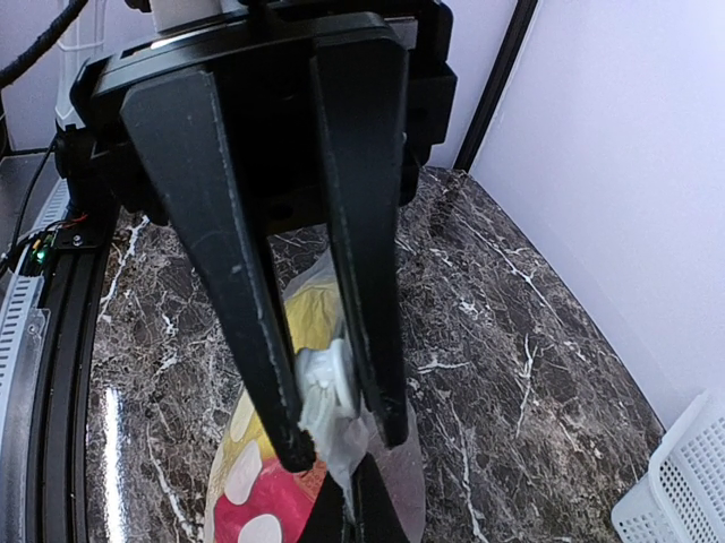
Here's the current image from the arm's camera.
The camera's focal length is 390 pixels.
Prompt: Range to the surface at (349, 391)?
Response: I'd say 65 millimeters.

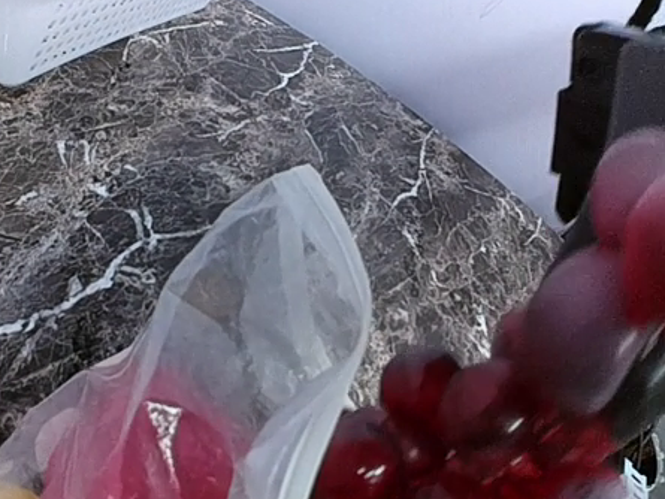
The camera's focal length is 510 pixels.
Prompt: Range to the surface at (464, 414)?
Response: I'd say 85 millimeters.

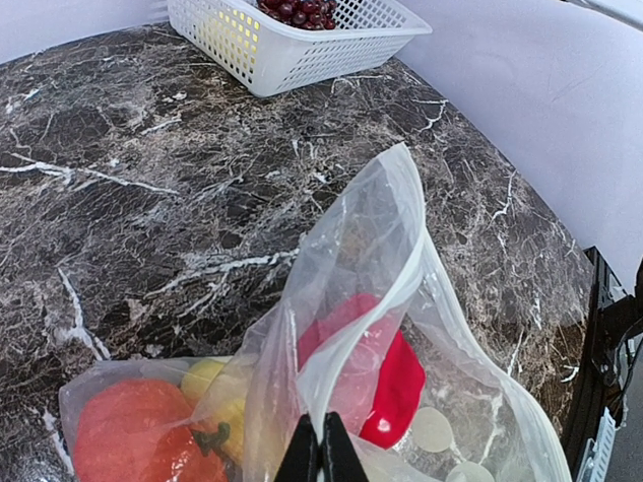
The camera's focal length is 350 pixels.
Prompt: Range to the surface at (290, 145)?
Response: I'd say 327 millimeters.

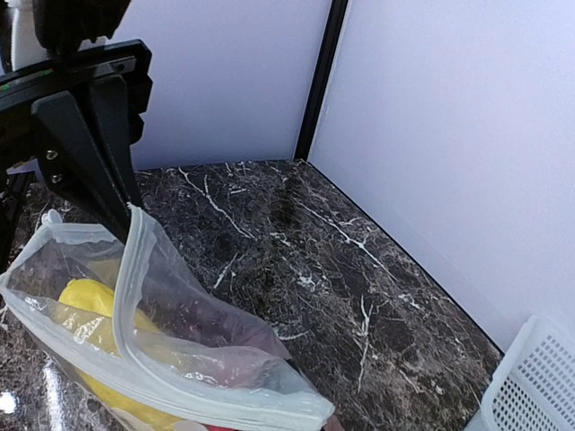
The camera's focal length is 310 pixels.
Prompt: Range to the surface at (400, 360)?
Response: I'd say 373 millimeters.

